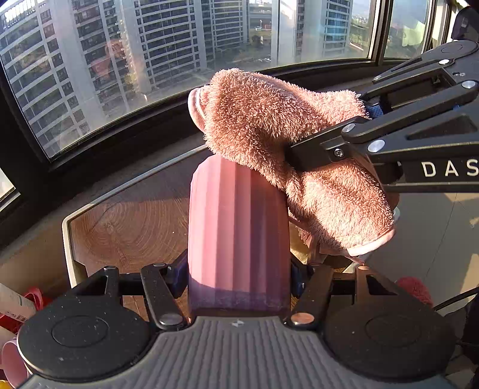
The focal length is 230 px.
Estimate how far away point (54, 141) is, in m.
0.274
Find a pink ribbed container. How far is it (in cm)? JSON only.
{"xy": [237, 236], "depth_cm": 9.6}
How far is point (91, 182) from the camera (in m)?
0.311
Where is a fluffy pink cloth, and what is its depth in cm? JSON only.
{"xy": [269, 126], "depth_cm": 11.2}
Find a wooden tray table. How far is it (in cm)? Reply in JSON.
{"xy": [129, 224], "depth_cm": 25.3}
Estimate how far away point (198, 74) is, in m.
0.386
